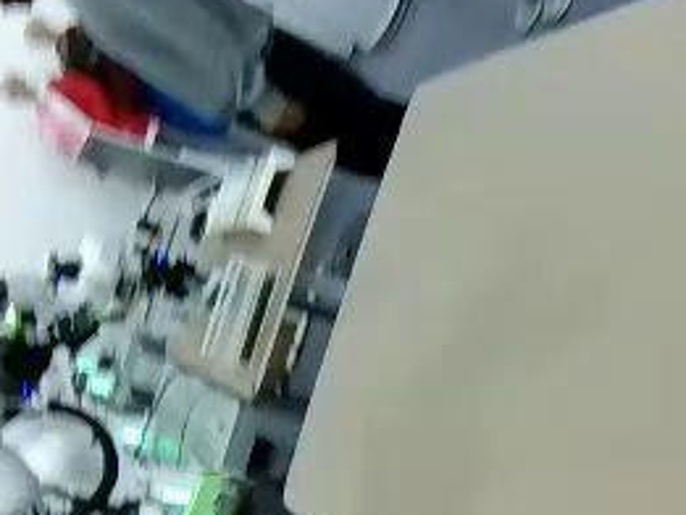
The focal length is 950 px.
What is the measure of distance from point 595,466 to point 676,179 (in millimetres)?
229

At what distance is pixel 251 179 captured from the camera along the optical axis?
2.39 m

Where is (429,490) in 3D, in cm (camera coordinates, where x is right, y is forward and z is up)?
(8.0, 89.4, -22.4)

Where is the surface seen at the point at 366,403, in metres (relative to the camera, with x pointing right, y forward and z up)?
(0.026, 1.102, -0.170)

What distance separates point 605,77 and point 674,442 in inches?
15.24

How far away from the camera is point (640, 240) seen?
0.72m

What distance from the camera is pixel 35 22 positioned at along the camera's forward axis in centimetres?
380.6

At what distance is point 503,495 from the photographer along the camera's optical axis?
2.534 feet

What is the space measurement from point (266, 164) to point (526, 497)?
1.72 meters

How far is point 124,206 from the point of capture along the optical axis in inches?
158.65

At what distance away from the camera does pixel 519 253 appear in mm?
893

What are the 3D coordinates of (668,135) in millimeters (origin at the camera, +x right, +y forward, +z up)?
(261, 729, 99)

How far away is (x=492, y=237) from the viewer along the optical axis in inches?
37.42

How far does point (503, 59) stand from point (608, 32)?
210 millimetres

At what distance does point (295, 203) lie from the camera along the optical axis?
2195mm

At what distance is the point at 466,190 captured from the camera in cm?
104.8
